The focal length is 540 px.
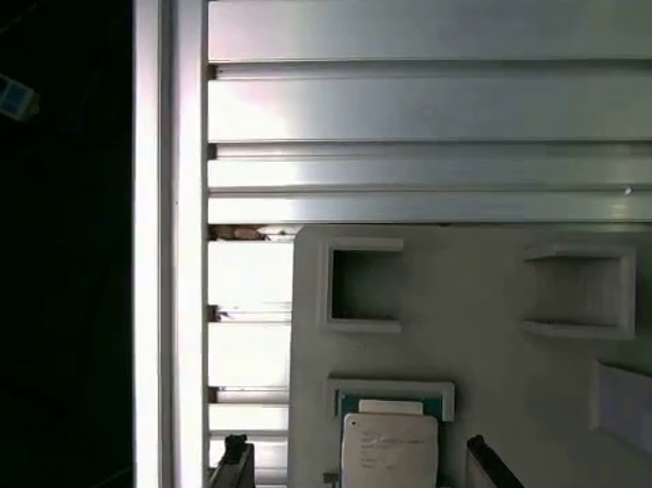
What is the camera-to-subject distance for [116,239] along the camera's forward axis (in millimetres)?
1082

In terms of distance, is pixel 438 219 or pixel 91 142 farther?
pixel 91 142

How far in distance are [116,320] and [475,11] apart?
981 millimetres

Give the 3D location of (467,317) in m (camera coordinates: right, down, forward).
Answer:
(0.067, 0.035, 0.252)

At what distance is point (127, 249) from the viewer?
3.546 feet

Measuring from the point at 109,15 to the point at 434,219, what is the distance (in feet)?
3.541

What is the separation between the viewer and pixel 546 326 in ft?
0.732

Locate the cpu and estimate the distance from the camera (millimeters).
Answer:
(391, 457), 234 millimeters

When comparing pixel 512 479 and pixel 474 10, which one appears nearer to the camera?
pixel 512 479

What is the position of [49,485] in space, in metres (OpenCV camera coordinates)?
(-0.564, 0.494, 1.062)

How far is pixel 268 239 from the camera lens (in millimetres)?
266

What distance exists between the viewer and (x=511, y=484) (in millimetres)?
116

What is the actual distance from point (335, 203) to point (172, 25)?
0.398ft

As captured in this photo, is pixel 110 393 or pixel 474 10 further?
pixel 110 393

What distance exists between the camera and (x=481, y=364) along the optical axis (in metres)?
0.250

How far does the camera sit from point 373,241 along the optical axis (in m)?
0.218

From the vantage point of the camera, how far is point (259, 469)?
257 mm

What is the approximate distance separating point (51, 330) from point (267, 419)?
973 mm
